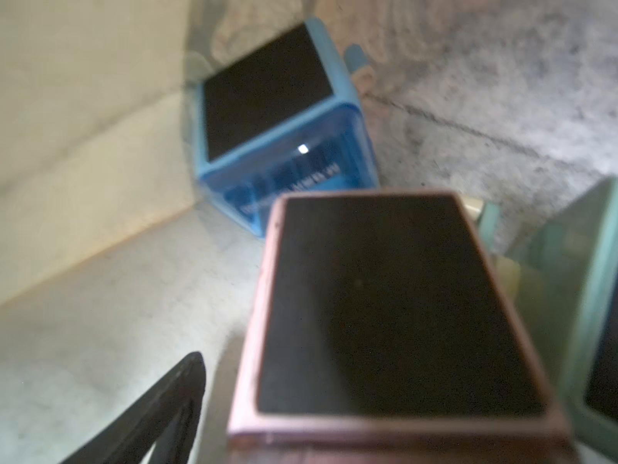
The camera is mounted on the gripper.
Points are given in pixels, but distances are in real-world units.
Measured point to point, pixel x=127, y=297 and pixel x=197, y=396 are 7.7 cm apart.
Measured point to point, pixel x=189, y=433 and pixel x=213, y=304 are 5.3 cm apart.
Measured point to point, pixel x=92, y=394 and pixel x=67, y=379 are 1.5 cm apart.
